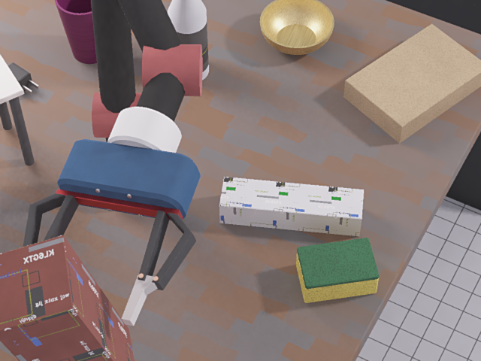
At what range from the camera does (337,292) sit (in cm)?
133.7

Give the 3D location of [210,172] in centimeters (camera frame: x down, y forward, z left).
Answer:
(-1.0, 146.9, 3.9)

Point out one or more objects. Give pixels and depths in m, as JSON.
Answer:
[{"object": "bowl", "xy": [297, 25], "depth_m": 1.628}, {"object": "cup", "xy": [78, 28], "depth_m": 1.525}]

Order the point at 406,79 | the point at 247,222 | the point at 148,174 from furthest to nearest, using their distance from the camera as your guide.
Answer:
the point at 406,79 > the point at 247,222 > the point at 148,174

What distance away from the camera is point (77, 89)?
5.124ft

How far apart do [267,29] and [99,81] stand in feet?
1.24

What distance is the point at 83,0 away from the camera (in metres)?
1.57

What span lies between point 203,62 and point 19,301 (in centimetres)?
66.9

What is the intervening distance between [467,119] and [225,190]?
36.0 centimetres

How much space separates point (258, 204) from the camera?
138.9 cm

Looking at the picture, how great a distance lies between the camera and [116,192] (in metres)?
1.08

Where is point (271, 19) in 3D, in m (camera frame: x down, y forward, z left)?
(-0.233, 1.617, -0.045)

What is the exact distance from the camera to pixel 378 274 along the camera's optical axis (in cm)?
132.6

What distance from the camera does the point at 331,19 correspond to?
159.3 centimetres

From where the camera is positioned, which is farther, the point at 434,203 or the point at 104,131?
the point at 434,203

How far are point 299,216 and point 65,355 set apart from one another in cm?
46.8

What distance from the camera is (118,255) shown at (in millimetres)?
1391

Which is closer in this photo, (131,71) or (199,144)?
(131,71)
